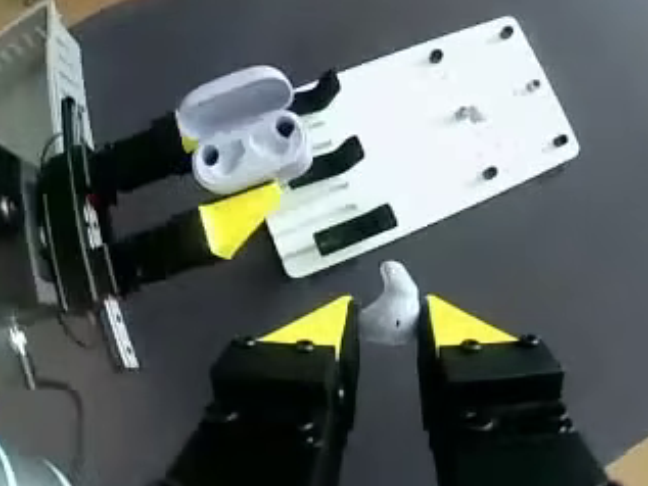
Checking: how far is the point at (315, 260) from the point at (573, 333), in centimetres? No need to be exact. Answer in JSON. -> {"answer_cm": 25}
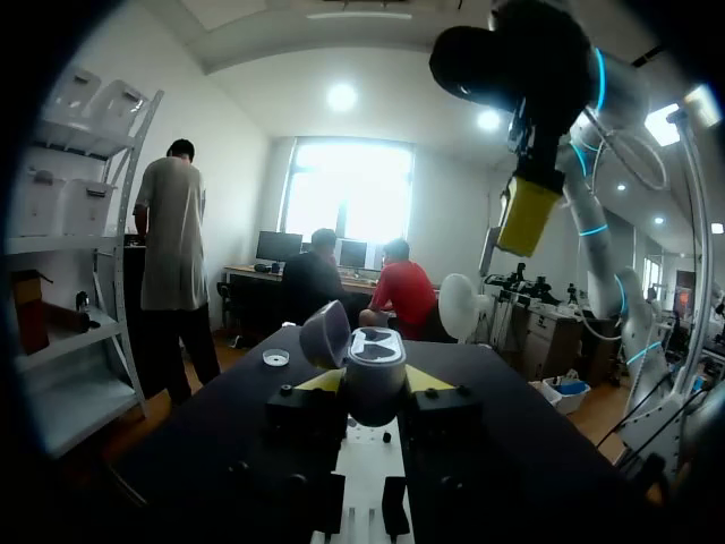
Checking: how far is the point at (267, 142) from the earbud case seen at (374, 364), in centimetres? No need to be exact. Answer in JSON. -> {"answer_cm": 344}
